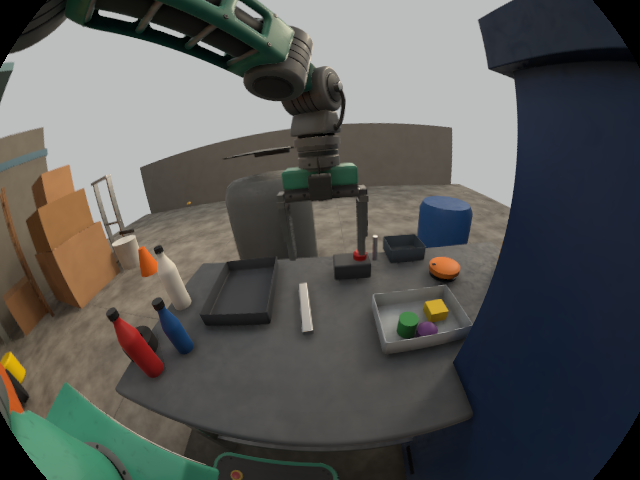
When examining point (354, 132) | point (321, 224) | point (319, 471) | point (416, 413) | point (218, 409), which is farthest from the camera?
point (354, 132)

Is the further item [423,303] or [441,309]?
[423,303]

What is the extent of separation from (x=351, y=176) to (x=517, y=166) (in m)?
0.25

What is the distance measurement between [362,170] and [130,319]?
5.31 metres

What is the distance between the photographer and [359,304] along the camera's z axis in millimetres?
636

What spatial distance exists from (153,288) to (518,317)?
9.400ft

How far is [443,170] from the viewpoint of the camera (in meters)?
5.03

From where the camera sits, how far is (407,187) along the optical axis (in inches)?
198.12

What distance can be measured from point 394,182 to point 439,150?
156.3 centimetres

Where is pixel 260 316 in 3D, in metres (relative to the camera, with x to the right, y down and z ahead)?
(-0.167, 0.214, 0.573)

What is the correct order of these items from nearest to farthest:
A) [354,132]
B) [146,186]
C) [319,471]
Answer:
[319,471]
[354,132]
[146,186]

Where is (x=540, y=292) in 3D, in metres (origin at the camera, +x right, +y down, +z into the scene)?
(0.286, 0.068, 0.174)

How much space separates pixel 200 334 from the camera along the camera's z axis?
0.55m

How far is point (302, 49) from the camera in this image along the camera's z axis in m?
0.18

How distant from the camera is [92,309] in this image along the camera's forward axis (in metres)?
1.54

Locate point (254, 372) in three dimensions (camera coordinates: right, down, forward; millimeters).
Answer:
(-156, 316, 440)

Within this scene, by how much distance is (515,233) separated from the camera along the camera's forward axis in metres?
0.23

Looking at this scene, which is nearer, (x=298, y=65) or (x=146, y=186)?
(x=298, y=65)

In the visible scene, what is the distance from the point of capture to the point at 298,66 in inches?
7.25

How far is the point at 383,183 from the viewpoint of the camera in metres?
5.27

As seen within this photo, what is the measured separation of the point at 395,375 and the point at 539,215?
16.44 inches

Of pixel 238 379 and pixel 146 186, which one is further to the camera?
pixel 146 186

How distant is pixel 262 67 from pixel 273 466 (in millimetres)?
1036
